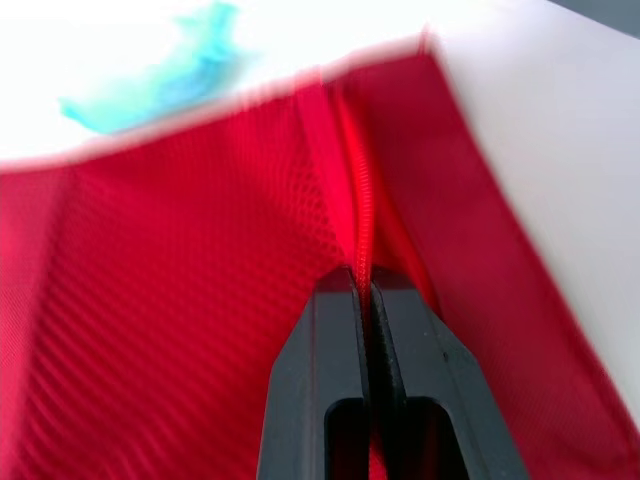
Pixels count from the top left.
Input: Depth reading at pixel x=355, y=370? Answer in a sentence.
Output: The distance between the lens and pixel x=355, y=370 is 0.061 metres.
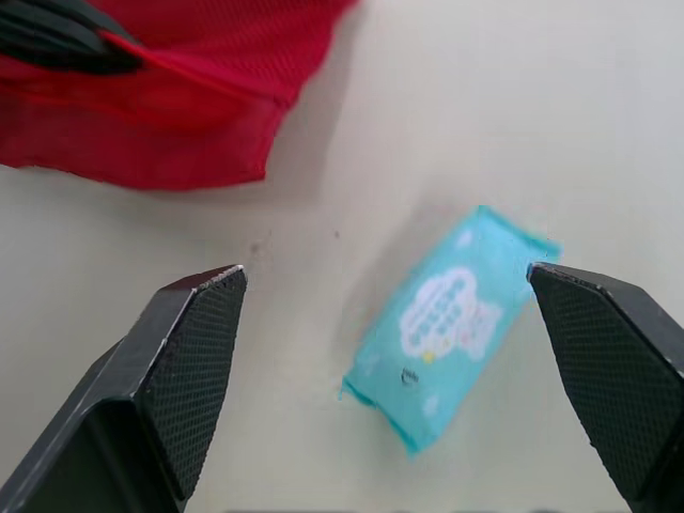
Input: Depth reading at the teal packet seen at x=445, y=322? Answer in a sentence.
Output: The distance between the lens and the teal packet seen at x=445, y=322 is 0.162 metres.
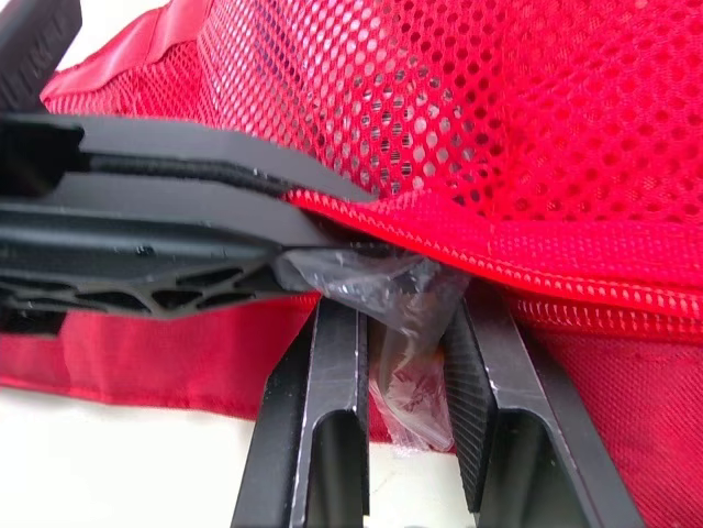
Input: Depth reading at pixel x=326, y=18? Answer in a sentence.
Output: The distance between the lens and pixel x=326, y=18 is 0.109 metres.
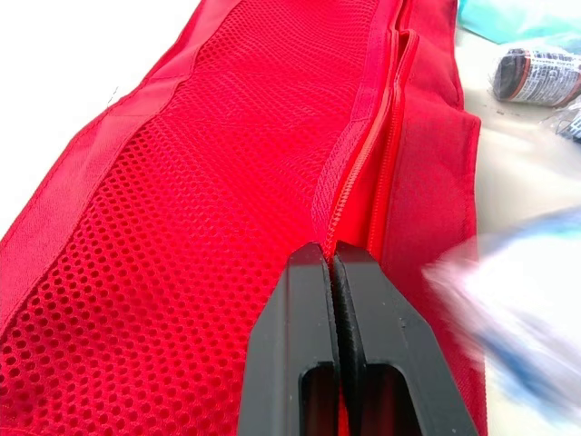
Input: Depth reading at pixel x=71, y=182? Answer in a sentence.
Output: The distance between the lens and pixel x=71, y=182 is 0.147 metres.
